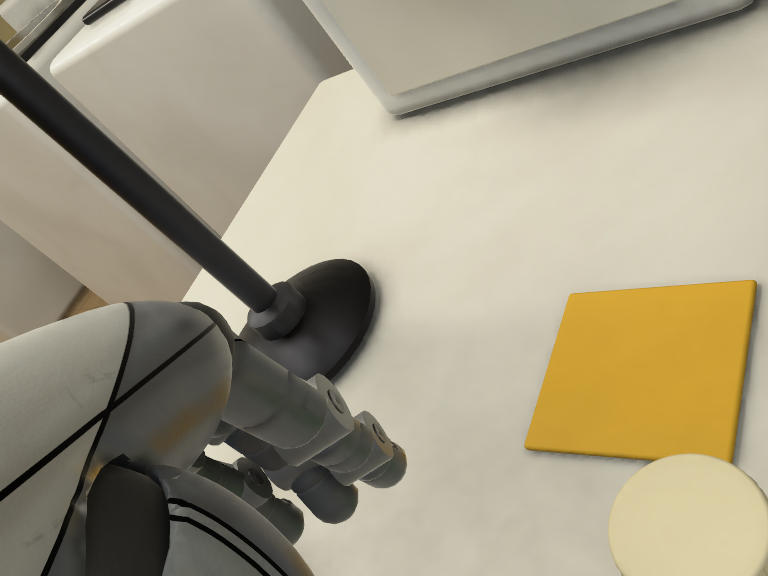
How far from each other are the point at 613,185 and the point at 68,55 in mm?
1588

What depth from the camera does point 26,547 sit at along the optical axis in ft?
0.217

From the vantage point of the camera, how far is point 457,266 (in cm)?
65.1

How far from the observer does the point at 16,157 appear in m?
2.276

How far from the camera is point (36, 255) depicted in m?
3.625

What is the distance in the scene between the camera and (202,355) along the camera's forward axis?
0.117 meters

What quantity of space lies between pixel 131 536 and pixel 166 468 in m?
0.012

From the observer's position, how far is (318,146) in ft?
3.290

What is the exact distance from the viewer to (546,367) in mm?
517

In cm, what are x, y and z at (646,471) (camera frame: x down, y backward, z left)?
(4.7, -18.3, -6.7)

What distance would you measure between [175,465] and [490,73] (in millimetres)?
752

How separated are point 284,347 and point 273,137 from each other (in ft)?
3.677

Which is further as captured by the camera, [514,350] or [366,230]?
[366,230]

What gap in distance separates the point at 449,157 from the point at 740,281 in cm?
38.0

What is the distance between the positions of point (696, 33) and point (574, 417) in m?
0.408

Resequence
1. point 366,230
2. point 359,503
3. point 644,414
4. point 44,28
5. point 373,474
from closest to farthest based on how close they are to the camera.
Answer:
point 373,474, point 644,414, point 359,503, point 366,230, point 44,28

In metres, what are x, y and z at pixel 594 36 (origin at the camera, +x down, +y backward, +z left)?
(-0.247, -0.709, -0.206)

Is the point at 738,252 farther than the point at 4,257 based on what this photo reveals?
No

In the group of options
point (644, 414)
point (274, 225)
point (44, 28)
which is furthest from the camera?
point (44, 28)

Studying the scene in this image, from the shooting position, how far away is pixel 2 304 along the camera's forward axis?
348.8cm

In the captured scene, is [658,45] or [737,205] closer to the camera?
[737,205]

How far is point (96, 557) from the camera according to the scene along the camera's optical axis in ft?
0.248

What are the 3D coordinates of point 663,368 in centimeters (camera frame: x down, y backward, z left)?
(5.1, -45.4, -17.5)
